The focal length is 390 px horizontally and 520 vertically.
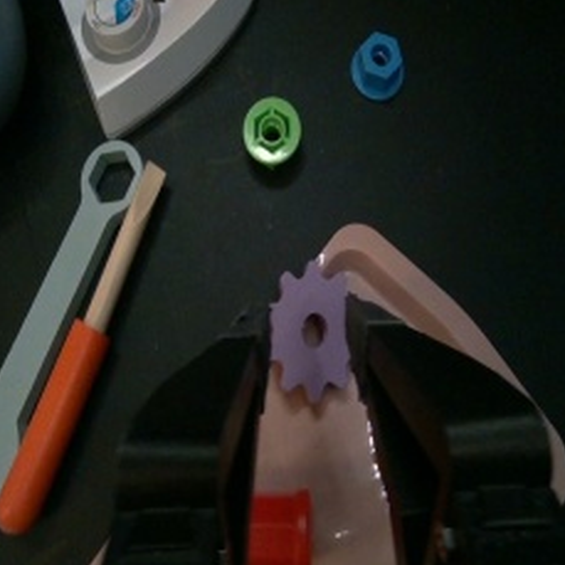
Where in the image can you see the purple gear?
(307, 334)

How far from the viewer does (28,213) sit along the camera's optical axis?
229 mm

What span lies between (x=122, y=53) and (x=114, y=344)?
0.404 ft

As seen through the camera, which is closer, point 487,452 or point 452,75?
point 487,452

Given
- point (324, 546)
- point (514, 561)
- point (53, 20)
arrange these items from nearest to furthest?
point (514, 561) < point (324, 546) < point (53, 20)

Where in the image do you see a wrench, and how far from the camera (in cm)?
(60, 329), 20.2 cm

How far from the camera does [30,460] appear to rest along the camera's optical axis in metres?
0.182

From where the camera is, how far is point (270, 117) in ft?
0.739

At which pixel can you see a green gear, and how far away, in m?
(270, 131), 0.230 m

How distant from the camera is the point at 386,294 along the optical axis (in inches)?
8.38

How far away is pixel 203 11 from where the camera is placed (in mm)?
228

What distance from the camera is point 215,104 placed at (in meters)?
0.242

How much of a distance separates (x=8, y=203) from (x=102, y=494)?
140 mm

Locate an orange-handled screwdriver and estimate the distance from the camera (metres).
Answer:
(75, 413), 0.191 metres

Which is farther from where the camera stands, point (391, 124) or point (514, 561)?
point (391, 124)

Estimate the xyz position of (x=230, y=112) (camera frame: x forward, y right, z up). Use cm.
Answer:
(24.1, -3.2, 8.0)

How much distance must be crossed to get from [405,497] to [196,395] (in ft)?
0.197

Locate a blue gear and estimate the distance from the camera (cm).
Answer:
(376,62), 24.4 cm

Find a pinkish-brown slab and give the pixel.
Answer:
(442, 304)

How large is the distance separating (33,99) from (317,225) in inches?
7.56

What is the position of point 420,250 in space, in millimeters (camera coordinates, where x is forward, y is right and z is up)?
(219, 79, 14)

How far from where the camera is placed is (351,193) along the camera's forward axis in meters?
0.227

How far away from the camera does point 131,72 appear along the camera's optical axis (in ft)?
0.719
